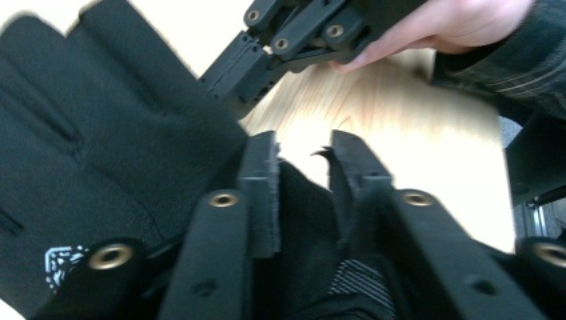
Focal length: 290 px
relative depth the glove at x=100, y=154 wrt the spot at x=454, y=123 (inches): -3.8
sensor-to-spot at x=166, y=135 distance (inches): 5.0
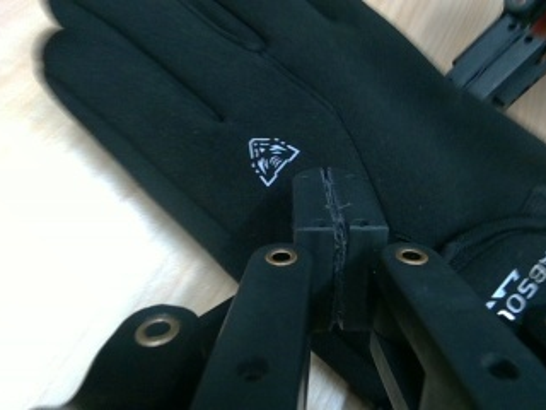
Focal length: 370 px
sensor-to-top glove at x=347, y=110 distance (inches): 4.6
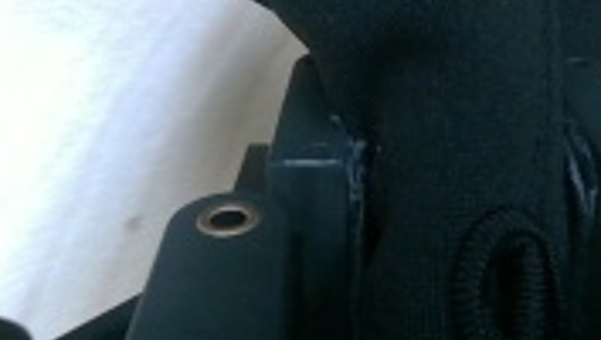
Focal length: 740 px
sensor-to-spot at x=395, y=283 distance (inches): 3.2
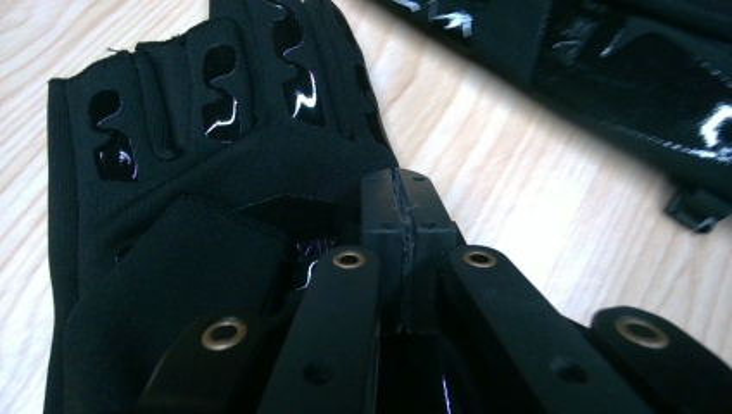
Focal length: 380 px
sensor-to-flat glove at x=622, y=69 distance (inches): 4.6
